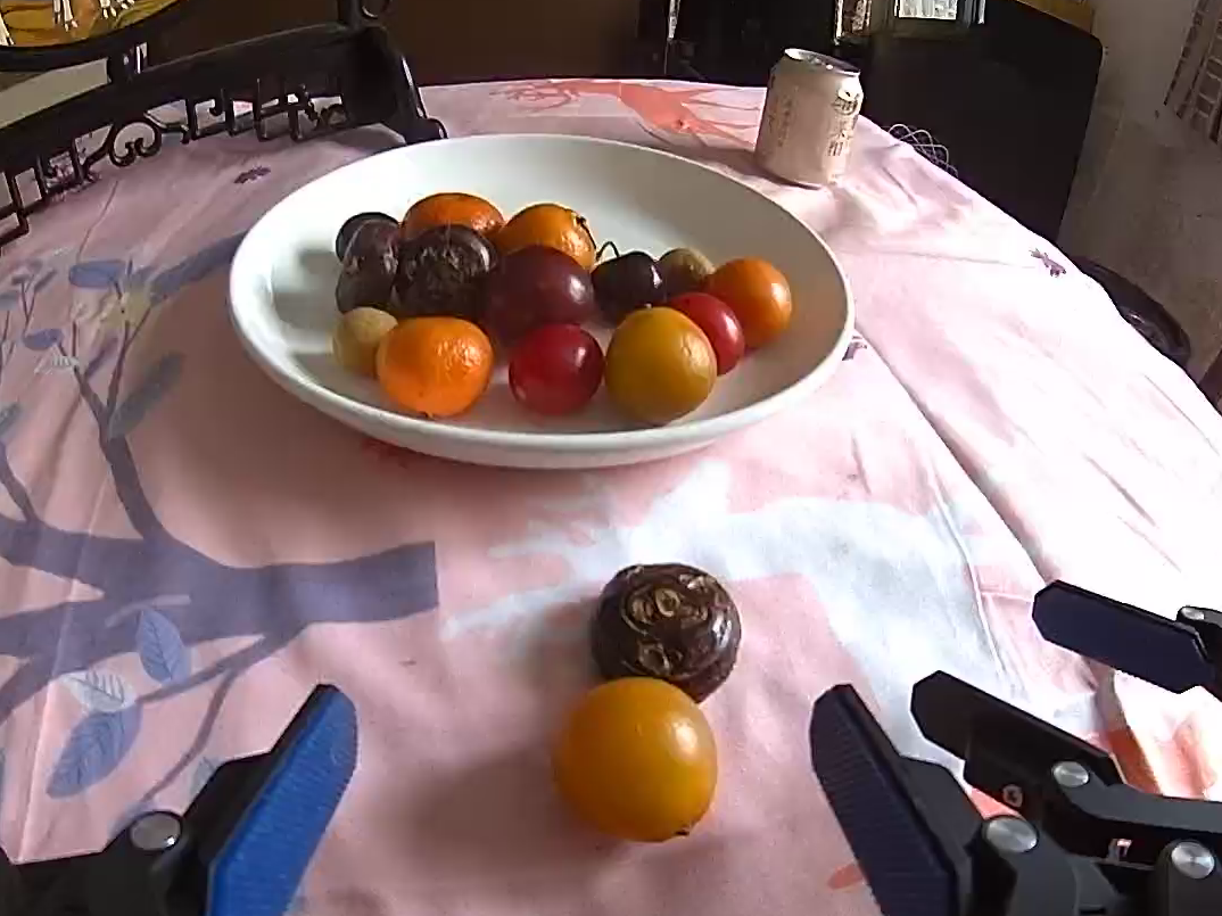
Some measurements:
<question>For a two-finger grasp, how wide is the red tomato at (x=558, y=365)?</question>
<answer>3.1 centimeters</answer>
<question>Which one is more in the foreground, the white plate or the orange fruit at (x=431, y=360)?</question>
<answer>The orange fruit</answer>
<question>Taking depth into account, what's the distance between the white plate at (x=652, y=200) and the orange fruit at (x=431, y=360)?</question>
<answer>19.7 centimeters</answer>
